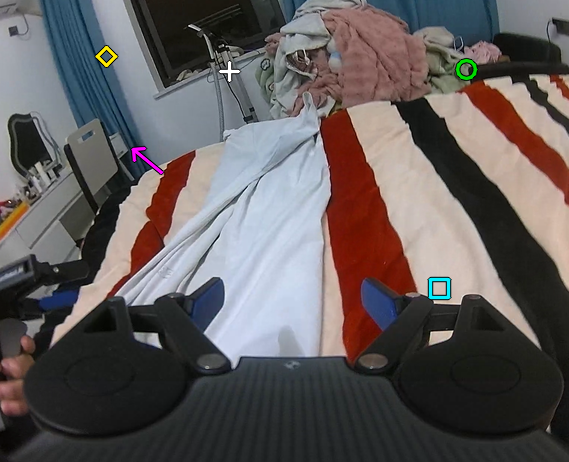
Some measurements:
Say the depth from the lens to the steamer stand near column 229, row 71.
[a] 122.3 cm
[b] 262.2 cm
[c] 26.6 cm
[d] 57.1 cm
a
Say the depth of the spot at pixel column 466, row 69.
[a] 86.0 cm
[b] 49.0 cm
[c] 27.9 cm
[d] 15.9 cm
a
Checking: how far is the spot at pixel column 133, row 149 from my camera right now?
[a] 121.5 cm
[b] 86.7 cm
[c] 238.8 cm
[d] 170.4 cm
d
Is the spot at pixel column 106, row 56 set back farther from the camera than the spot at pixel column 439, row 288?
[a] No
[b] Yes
b
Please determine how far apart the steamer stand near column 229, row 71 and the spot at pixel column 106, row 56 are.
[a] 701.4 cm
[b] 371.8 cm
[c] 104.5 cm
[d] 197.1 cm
c
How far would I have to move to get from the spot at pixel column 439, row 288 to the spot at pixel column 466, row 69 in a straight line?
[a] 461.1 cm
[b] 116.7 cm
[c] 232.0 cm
b
